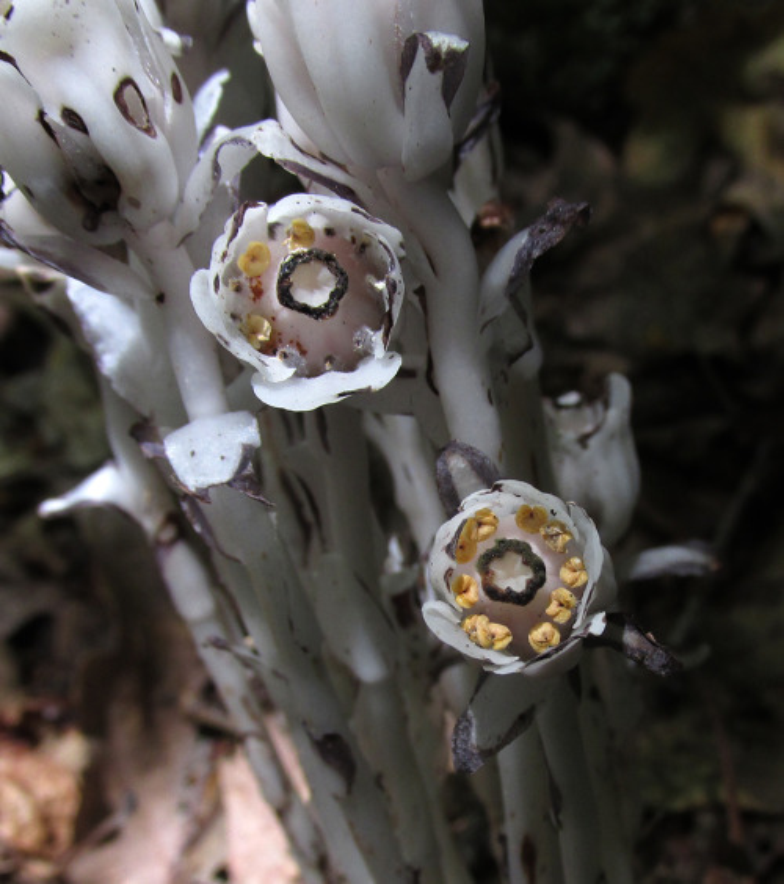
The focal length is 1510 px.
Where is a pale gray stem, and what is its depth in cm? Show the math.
Location: (209, 630)
Edges: (101, 386), (317, 880)
Size in the image = √((317 − 101)² + (880 − 386)²) = 539 px
Physical size ≈ 4.3 cm
Depth = focal length × physical size / size in the image = 1510 × 4.3 / 539 = 12.0 cm
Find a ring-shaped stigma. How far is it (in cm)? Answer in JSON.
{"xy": [526, 561], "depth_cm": 9.1}
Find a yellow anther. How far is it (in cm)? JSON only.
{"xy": [486, 632], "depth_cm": 8.9}
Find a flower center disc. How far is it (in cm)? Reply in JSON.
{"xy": [311, 282], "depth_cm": 9.1}
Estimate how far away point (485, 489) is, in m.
0.091
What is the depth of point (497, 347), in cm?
9.8
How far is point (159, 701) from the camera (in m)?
0.164
